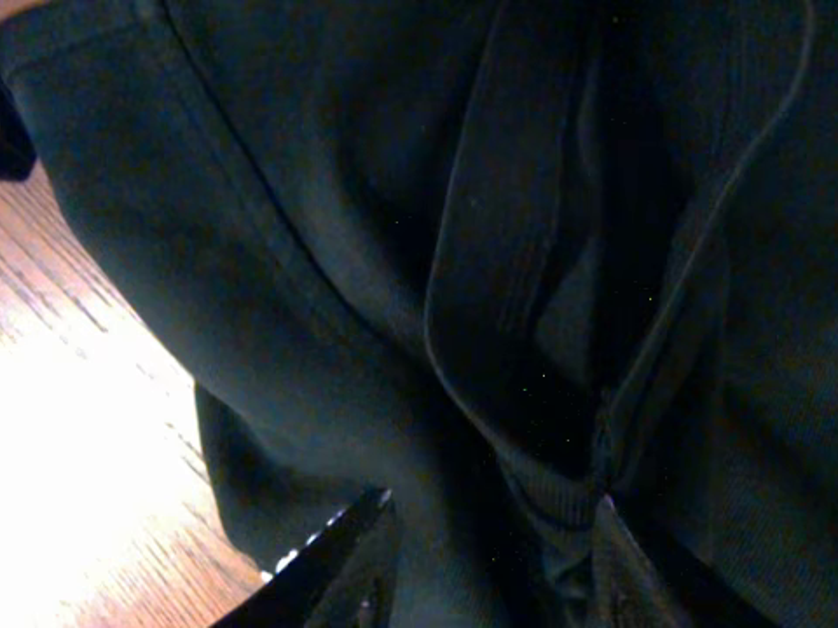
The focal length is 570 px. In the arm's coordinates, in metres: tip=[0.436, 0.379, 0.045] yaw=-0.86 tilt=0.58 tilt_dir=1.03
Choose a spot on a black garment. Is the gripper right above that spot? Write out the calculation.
Black garment: at (734, 189)
Where the gripper would land: (522, 486)
Offset right in the picture ~ 0.049 m
Offset up in the picture ~ 0.067 m
Picture right, in the arm's axes = (cos(yaw), sin(yaw)) = (cos(-0.86), sin(-0.86)) = (0.652, -0.758)
Picture up, in the arm's axes = (-sin(yaw), cos(yaw)) = (0.758, 0.652)
Move = offset right * picture right + offset up * picture up = 0.049 * (0.652, -0.758) + 0.067 * (0.758, 0.652) = (0.083, 0.007) m
Target = tip + move = (0.436, 0.379) + (0.083, 0.007) = (0.519, 0.386) m
Distance to move = sqrt(0.083**2 + 0.007**2) = 0.083 m
Lined up (within 0.02 m)? 0.083 >= 0.02, so no
